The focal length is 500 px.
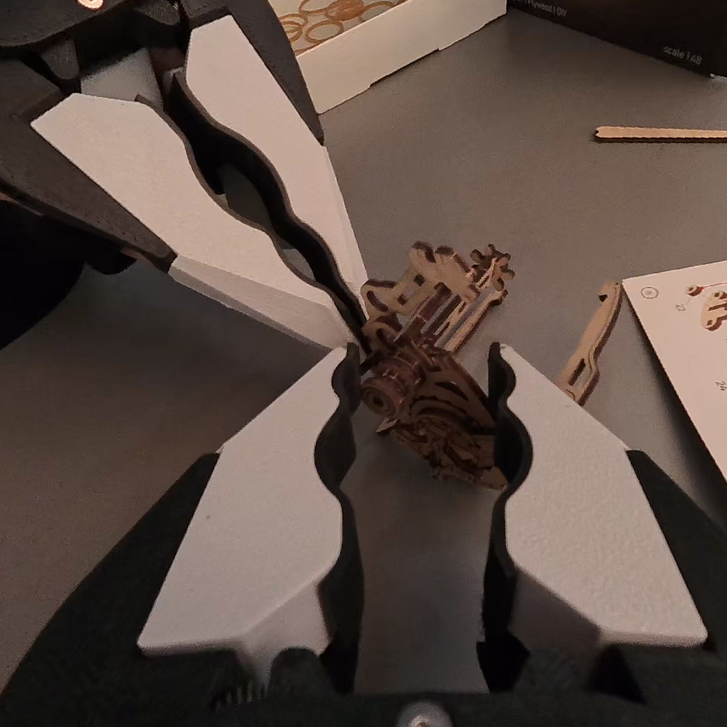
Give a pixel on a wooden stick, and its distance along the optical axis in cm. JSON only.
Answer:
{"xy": [711, 134], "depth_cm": 22.5}

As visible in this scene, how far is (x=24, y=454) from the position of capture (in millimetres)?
224

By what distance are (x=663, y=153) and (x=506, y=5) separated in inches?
7.23

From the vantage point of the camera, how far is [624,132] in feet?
0.784

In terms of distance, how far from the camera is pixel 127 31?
14.8cm

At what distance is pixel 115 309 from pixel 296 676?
239 mm

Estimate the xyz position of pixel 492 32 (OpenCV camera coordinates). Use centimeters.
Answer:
(8.6, -21.4, 32.5)

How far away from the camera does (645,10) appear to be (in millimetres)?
260

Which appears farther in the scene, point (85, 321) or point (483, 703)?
point (85, 321)

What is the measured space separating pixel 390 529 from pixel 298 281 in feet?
0.282

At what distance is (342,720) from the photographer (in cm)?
5.0

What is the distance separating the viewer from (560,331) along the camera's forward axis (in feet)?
0.625

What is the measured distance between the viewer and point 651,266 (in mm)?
196

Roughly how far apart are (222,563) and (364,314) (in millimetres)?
105

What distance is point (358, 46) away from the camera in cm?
30.0

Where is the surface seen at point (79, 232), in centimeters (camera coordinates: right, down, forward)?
(-8.1, -3.8, 16.1)
